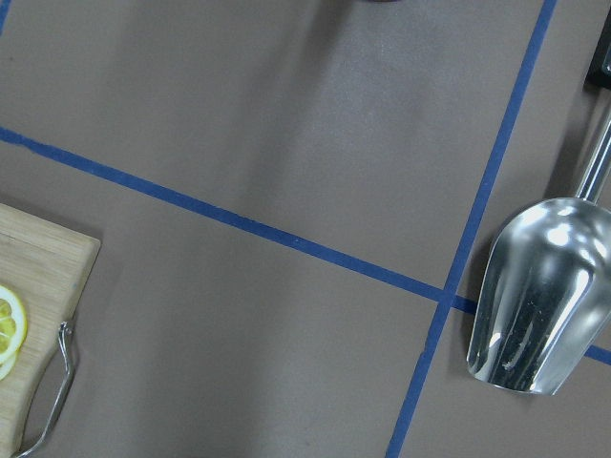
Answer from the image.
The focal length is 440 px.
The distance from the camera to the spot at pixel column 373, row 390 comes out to thirteen inches.
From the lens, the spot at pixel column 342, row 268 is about thirteen inches away.
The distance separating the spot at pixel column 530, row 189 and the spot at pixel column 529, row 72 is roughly four inches.
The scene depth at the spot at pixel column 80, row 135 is thirteen inches.
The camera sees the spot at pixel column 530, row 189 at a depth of fourteen inches.
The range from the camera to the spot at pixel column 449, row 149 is fourteen inches.
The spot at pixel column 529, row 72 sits fourteen inches from the camera.
